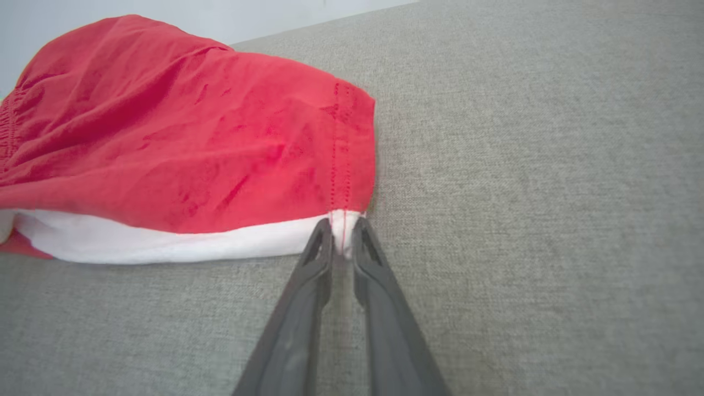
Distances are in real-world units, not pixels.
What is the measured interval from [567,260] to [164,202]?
0.177 m

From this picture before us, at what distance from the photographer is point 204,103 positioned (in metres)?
0.177

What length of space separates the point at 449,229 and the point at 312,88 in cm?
9.4

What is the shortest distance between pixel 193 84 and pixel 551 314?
0.238 m

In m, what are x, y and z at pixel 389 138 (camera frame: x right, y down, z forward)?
(0.019, -0.042, 0.140)

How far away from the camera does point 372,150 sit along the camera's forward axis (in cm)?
12.2

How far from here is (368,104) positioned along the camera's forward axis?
127 millimetres

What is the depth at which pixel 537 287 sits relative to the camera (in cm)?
8.9

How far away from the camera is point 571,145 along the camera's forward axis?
0.114 m

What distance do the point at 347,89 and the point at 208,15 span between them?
1.778ft

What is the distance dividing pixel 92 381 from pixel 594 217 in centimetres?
21.1

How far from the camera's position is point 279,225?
0.396ft

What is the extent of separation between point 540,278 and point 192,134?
0.194 metres

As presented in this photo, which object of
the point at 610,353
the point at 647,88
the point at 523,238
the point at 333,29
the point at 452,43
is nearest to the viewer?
the point at 610,353

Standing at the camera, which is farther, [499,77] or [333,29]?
[333,29]

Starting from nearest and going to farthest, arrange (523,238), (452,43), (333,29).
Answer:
1. (523,238)
2. (452,43)
3. (333,29)

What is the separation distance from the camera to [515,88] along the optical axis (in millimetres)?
143

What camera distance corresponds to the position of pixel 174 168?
137 mm

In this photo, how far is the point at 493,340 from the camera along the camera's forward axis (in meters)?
0.085

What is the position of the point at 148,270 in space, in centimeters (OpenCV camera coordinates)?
(-10.0, 2.6, 13.0)

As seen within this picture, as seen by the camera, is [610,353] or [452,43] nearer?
[610,353]

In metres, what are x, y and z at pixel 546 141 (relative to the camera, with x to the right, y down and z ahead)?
(0.087, -0.034, 0.118)

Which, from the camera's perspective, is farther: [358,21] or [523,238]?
[358,21]
